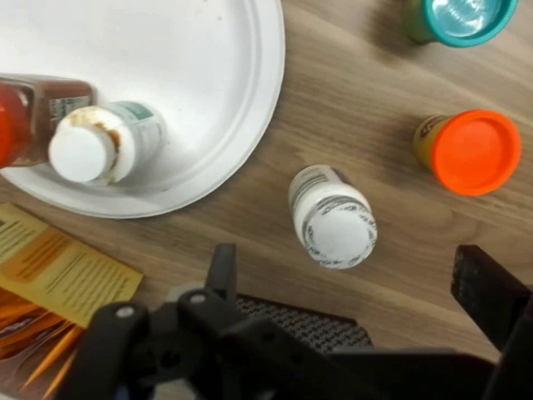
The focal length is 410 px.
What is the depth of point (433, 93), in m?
0.284
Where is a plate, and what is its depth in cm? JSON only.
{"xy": [201, 89], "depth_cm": 27.8}
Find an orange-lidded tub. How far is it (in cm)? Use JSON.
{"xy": [467, 153], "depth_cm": 24.2}
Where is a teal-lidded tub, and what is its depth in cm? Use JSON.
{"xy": [462, 23], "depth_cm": 22.3}
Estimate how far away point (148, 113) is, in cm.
26.1
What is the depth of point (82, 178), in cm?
19.5
